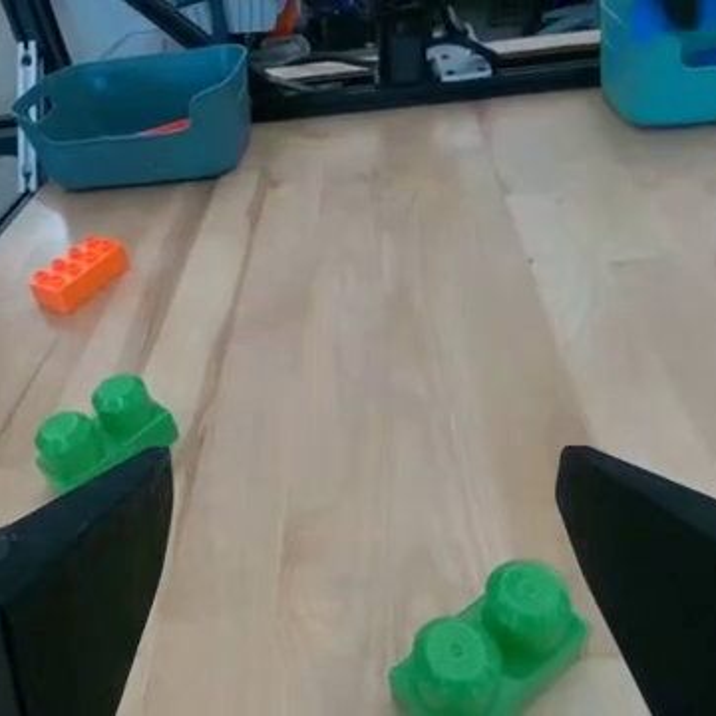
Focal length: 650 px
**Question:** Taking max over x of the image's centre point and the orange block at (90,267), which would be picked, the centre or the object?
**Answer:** the centre

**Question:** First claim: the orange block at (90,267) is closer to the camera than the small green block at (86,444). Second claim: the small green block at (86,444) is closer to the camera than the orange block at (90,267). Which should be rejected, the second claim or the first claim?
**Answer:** the first claim

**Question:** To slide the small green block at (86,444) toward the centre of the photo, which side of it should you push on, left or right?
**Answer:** left

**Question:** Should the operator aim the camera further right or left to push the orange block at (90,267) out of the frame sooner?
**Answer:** right

